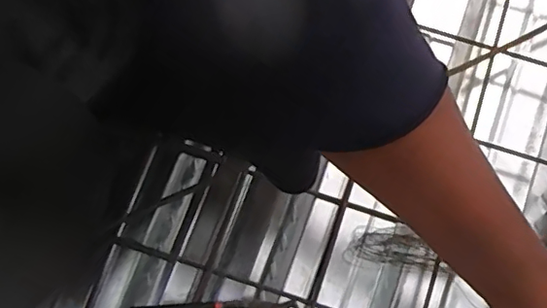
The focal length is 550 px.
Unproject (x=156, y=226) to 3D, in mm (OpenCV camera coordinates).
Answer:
(-177, 112, 840)

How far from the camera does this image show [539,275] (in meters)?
0.332

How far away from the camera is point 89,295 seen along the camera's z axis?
801mm

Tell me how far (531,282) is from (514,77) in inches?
27.99

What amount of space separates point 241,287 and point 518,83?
60.3 centimetres

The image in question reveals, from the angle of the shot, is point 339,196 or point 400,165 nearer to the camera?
point 400,165

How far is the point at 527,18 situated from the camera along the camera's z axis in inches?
40.18

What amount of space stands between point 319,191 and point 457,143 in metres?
0.490

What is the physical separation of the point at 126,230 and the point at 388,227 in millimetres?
381

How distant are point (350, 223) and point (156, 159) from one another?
31.1 centimetres

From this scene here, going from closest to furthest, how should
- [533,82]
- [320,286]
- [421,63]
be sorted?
[421,63], [320,286], [533,82]

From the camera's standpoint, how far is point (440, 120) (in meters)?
0.335

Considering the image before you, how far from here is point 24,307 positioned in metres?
0.795

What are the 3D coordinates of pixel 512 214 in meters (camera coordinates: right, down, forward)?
(0.152, 0.038, 0.339)

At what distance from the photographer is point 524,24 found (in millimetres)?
1028

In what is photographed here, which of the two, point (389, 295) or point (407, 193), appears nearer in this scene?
point (407, 193)

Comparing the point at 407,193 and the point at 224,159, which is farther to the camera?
the point at 224,159

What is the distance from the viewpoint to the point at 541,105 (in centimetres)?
93.3

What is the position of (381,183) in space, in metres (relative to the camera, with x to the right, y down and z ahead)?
(0.071, 0.019, 0.354)

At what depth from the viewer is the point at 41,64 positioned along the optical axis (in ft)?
1.067

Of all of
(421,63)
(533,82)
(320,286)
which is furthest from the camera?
(533,82)

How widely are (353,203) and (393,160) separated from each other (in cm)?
49.2

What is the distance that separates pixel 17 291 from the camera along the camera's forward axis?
2.625 ft
